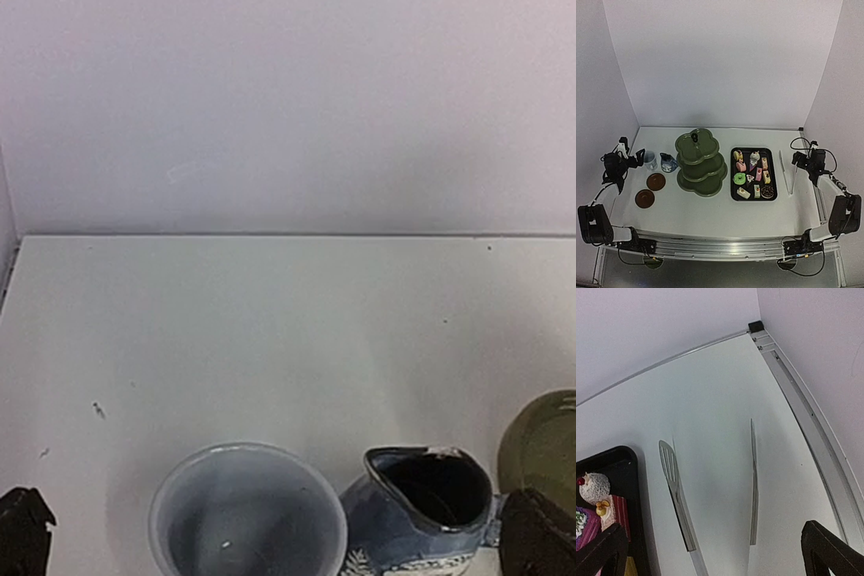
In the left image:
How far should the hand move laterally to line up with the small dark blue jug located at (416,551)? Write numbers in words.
seven centimetres to the right
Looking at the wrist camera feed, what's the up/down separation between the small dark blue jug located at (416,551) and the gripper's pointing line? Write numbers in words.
fifteen centimetres down
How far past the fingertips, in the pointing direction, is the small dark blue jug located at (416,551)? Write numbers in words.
nine centimetres
